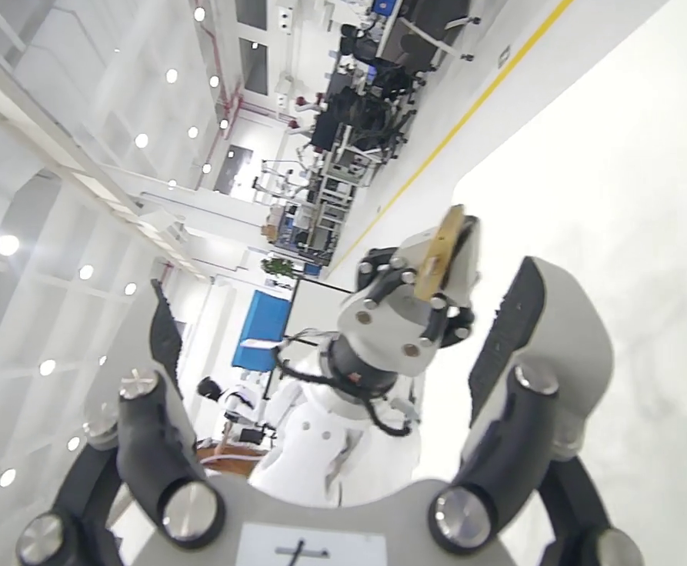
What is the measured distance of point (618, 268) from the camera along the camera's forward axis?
0.343 metres

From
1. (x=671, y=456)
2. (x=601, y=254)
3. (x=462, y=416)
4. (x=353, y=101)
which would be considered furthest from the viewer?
(x=353, y=101)

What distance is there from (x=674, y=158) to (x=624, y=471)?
256mm

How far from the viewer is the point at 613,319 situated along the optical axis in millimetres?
338

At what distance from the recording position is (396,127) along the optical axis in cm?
517.9

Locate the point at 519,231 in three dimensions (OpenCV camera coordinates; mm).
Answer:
(234, -70, 504)

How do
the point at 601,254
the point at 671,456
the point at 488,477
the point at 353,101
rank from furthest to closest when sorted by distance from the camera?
the point at 353,101, the point at 601,254, the point at 671,456, the point at 488,477

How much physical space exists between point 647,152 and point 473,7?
3.973 meters

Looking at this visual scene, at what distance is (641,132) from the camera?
0.344 m

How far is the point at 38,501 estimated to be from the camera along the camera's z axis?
559.8 cm

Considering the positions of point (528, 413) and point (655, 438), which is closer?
point (528, 413)

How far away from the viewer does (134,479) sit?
0.255 ft

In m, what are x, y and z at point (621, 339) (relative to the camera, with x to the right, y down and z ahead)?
(0.238, 0.048, 0.328)

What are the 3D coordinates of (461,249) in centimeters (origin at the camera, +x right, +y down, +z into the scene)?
(8.3, -2.5, 26.5)

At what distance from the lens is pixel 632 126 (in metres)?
0.356

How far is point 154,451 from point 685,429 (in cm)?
33.7

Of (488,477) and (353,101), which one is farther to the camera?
(353,101)

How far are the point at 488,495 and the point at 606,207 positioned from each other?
389 mm

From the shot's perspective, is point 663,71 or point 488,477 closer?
point 488,477

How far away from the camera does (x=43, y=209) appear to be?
14.305ft

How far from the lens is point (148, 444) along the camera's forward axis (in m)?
0.081

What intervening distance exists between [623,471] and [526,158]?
0.399 m

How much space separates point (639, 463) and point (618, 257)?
172mm
